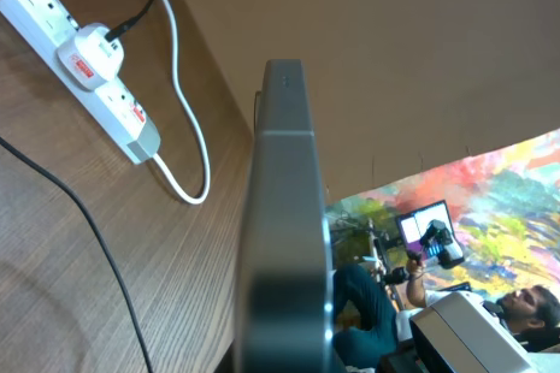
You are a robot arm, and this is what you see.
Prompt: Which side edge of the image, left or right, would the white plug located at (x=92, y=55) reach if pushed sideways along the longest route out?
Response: right

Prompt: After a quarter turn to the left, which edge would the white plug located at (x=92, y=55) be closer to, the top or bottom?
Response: bottom

